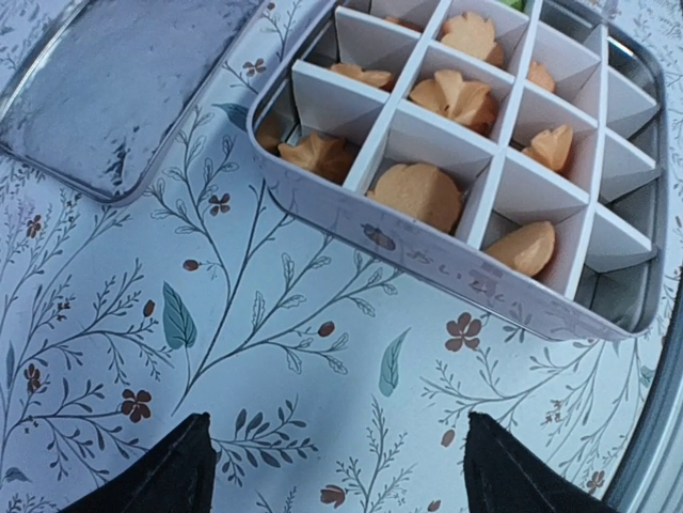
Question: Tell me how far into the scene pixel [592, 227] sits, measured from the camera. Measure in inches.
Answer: 5.2 inches.

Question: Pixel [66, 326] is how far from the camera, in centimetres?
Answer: 15.7 centimetres.

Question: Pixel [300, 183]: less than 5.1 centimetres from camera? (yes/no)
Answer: No.

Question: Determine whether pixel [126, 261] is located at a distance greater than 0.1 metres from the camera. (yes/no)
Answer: Yes.

